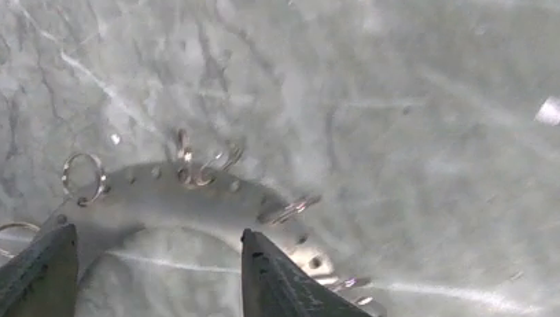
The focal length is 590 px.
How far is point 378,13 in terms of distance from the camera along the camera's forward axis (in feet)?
0.879

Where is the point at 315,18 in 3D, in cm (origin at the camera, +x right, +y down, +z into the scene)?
(1.4, -6.1, 26.6)

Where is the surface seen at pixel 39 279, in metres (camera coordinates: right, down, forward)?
(-0.043, 0.022, 0.101)

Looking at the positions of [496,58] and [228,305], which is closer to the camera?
[228,305]

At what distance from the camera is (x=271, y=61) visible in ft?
0.858

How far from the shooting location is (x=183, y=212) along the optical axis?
0.249 meters

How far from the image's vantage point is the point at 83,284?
0.242 metres

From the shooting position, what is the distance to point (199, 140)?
25.4 centimetres

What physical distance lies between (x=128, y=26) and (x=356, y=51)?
0.101m

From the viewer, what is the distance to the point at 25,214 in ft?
0.802

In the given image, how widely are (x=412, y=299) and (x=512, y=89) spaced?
0.319 feet

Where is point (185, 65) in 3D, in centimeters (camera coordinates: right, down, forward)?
(-4.2, -4.1, 25.9)

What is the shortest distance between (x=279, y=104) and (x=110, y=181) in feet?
0.263

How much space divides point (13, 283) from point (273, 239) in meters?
0.160

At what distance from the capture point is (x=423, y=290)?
25.0 centimetres

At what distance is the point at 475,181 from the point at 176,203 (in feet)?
0.406

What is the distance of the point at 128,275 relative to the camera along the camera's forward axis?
243mm

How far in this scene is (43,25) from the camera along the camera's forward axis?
0.259 m

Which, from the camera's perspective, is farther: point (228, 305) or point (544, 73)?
point (544, 73)

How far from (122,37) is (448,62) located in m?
0.141
